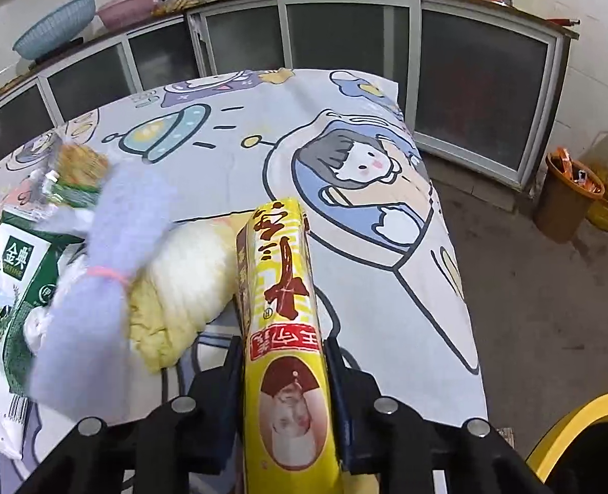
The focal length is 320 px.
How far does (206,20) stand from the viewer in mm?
1309

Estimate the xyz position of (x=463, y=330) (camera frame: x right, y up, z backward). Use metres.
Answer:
(0.096, -0.048, -0.167)

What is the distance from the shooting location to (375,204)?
23.1cm

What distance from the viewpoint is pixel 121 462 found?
5.5cm

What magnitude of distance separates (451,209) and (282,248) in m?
1.089

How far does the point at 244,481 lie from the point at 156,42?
74.24 inches

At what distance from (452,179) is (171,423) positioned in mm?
1267

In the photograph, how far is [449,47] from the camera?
80.7 centimetres

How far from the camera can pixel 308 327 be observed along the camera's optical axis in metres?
0.097

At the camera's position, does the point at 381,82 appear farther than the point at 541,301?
No

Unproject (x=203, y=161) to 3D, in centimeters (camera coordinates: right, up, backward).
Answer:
(-10.1, 8.8, -30.0)

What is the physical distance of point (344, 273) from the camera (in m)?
0.190

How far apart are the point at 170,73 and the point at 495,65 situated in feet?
5.274

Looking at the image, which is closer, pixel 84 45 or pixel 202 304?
pixel 202 304

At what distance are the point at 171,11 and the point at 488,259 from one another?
2.005 metres

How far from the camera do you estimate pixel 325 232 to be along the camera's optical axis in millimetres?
214

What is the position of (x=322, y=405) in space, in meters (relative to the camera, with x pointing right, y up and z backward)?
(0.006, -0.044, -0.079)

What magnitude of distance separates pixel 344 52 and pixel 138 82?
107.2cm

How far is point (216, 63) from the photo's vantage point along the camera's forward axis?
1.503 meters

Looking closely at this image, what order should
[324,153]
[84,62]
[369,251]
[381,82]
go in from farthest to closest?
[84,62]
[381,82]
[324,153]
[369,251]

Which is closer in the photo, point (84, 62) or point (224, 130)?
point (224, 130)

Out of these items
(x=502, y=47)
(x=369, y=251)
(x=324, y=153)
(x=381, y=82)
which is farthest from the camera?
(x=502, y=47)

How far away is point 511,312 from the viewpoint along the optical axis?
743mm
